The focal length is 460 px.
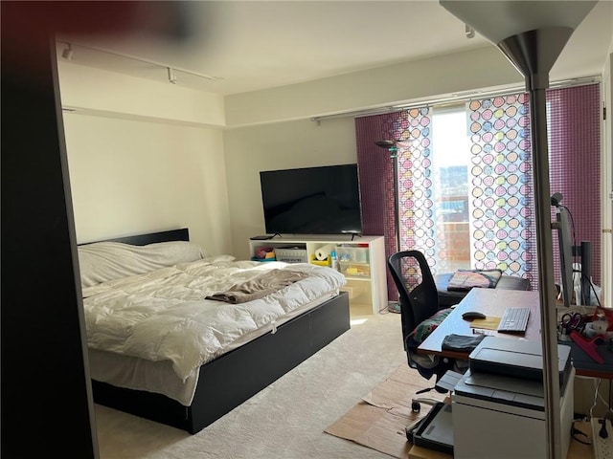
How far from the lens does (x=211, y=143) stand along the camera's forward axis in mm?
5715

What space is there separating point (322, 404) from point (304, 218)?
2.60 meters

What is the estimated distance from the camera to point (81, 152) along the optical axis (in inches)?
168

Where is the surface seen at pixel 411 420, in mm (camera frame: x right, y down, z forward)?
(603, 1099, 2637)

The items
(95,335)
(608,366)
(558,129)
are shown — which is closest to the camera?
(608,366)

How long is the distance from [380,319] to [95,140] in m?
3.26

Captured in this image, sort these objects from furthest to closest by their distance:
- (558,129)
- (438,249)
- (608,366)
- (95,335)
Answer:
(438,249)
(558,129)
(95,335)
(608,366)

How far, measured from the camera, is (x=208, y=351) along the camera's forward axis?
261 centimetres

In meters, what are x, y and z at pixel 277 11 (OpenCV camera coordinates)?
(-0.18, -1.37, 2.88)

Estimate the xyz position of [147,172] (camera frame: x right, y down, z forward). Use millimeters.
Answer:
(-1695, -609, 4902)

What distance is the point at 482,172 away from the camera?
4262mm

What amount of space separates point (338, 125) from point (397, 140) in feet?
2.45

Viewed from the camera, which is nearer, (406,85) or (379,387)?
(379,387)

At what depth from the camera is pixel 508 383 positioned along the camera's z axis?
53.2 inches

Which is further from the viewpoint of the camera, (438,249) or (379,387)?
(438,249)

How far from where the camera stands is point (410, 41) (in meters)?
3.67

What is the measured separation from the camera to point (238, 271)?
423cm

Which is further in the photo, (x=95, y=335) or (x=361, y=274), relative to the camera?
(x=361, y=274)

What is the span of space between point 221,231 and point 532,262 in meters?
3.59

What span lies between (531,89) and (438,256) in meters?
3.95

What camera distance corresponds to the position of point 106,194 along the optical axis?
4469 mm

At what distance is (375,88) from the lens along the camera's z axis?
4492mm

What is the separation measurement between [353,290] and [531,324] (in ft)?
10.4
